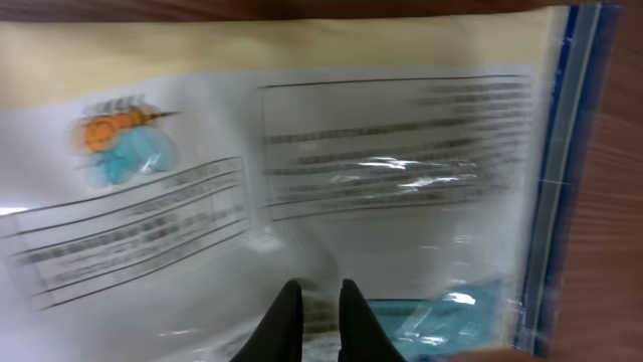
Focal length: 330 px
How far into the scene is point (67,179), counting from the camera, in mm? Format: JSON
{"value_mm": 86}
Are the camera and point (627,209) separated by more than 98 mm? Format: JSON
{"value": true}
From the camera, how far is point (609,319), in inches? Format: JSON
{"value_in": 9.3}
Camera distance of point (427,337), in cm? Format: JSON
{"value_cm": 16.4}
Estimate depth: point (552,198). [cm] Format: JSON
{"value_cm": 16.0}
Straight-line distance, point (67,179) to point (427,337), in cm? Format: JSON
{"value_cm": 16.5}
